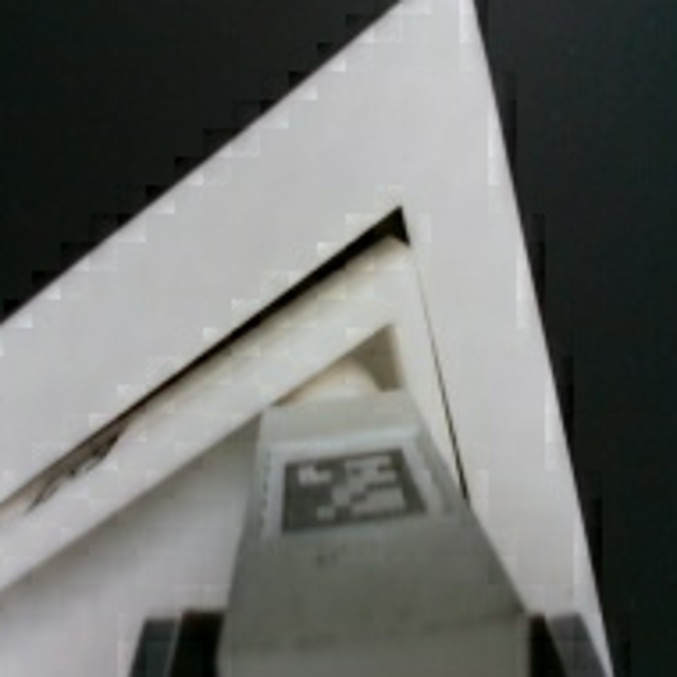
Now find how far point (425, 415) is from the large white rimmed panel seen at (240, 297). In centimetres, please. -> 4.0 cm
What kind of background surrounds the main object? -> It is a plain, very dark, nearly black background.
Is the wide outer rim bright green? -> No, the wide outer rim is white.
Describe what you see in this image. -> A pale gripper finger with a square black-and-white marker reaches into the corner of a white object with a wide, flat rim. Inside the rim is a second, narrower white border, with a thin dark gap along part of the edge between them. Everything else around the object is dark.
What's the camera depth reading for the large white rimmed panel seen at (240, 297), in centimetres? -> 11.3 cm
